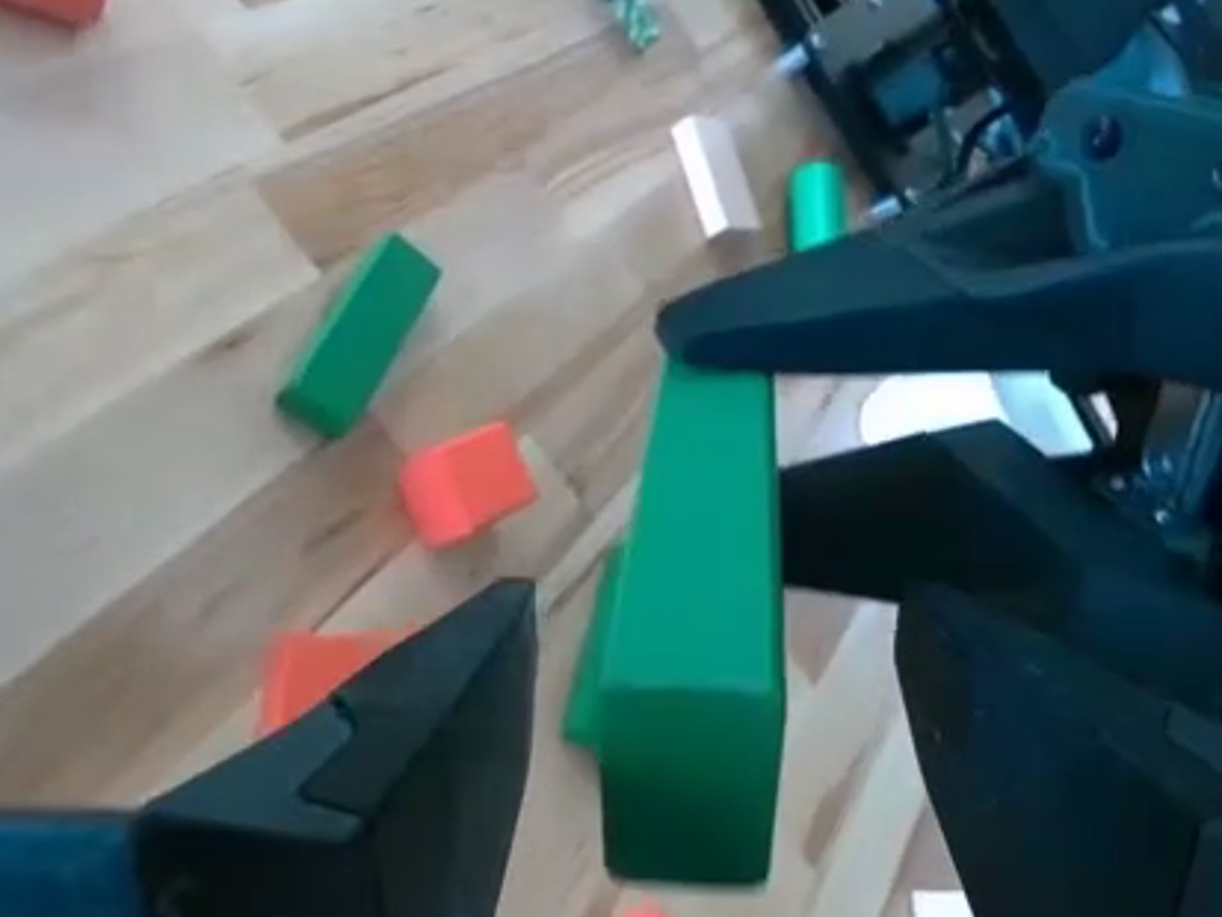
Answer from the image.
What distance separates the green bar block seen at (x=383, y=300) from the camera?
32.8 cm.

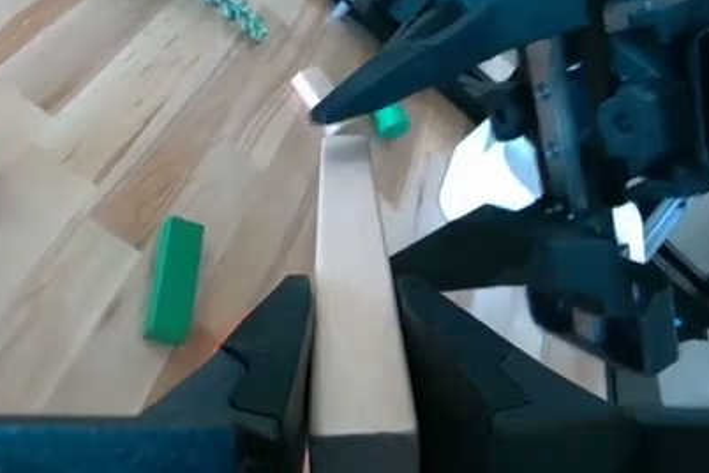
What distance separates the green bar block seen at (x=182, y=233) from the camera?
35.3 cm.

